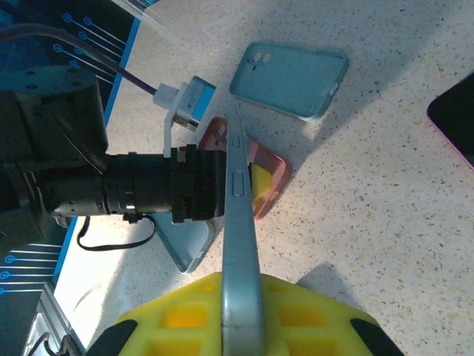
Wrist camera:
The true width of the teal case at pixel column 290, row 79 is 8 centimeters.
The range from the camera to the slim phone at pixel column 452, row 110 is 20 centimeters.
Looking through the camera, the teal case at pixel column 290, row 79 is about 32 centimeters away.
